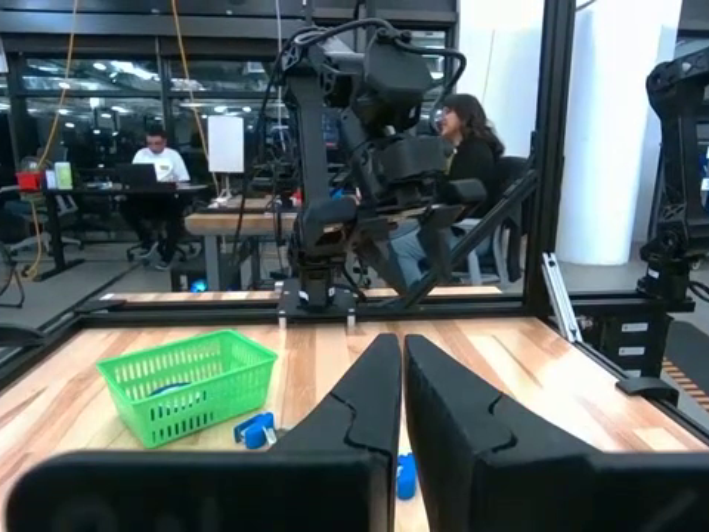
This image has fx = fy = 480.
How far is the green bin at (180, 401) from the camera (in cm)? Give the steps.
Actual span ~ 14.7 cm
Edges: (117, 406), (273, 367)
Span in pixels = sqrt((273 - 117)**2 + (406 - 367)**2) = 161 px
Distance = focal length * actual span / span in pixels = 480 * 14.7 / 161 = 43.8 cm
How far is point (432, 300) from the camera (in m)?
0.814
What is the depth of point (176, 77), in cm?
463.7
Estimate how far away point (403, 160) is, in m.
0.429
